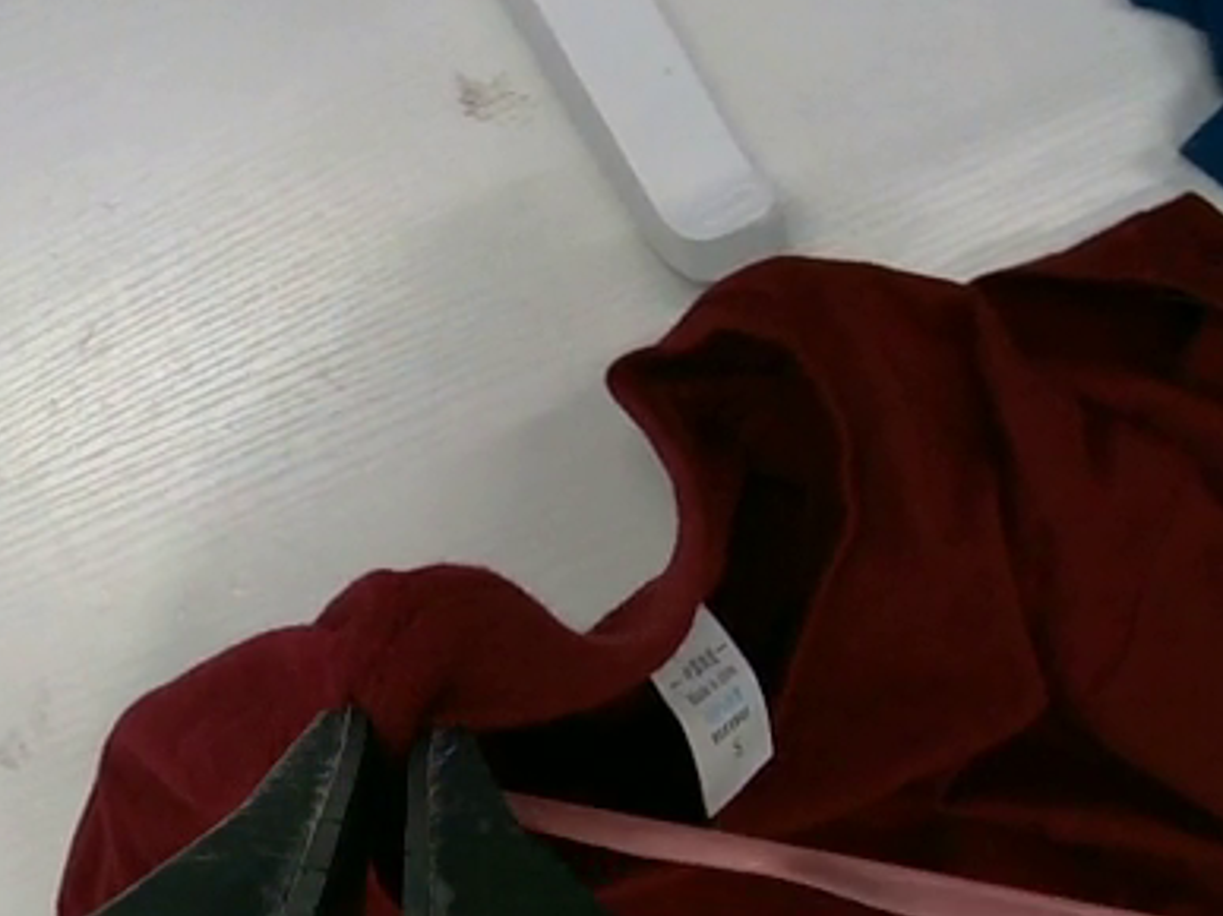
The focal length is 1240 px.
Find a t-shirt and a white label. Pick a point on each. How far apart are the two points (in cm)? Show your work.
T-shirt: pixel (444, 630), depth ≈ 14.8 cm
White label: pixel (712, 712), depth ≈ 22.0 cm
Difference across the image ≈ 5.1 cm
Depth difference = 22.0 - 14.8 = 7.2 cm
Straight-line distance = √(difference across the image² + depth difference²) = √(5.1² + 7.2²) = 8.8 cm
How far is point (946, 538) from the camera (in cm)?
27.5
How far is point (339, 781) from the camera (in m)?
0.120
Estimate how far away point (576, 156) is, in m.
0.350
